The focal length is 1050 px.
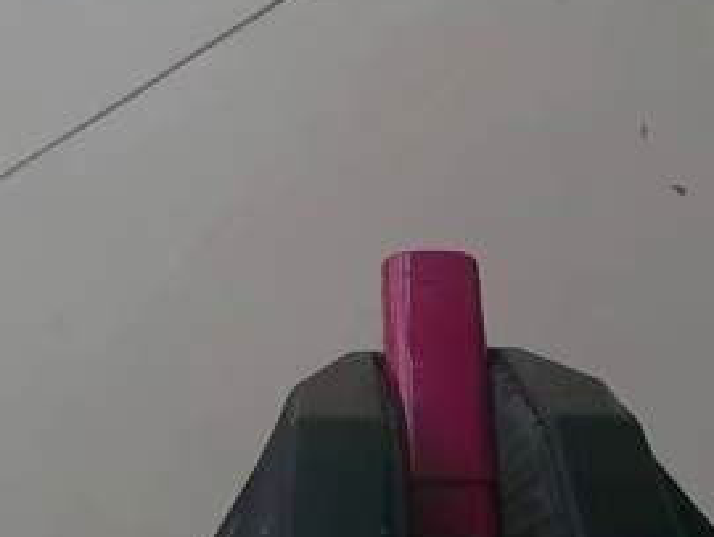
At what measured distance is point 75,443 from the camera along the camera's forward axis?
0.175 metres

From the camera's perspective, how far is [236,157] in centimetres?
22.4

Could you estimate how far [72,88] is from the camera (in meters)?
0.239

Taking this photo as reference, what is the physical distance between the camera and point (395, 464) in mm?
77

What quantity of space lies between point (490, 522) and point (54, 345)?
0.123 meters

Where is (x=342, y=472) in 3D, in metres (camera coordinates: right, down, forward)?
(-0.001, 0.015, 0.074)

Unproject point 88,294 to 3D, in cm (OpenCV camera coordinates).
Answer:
(-5.1, 0.5, 19.8)

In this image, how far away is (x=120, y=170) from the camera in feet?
0.726

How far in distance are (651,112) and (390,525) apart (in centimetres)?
18.3

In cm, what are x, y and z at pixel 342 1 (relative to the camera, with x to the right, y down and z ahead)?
(-0.4, -6.7, 26.2)

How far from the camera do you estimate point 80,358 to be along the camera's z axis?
0.617 ft

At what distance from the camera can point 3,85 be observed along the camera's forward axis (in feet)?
0.787

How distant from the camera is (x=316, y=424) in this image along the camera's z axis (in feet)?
0.262

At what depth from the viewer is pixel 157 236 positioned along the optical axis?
0.209m
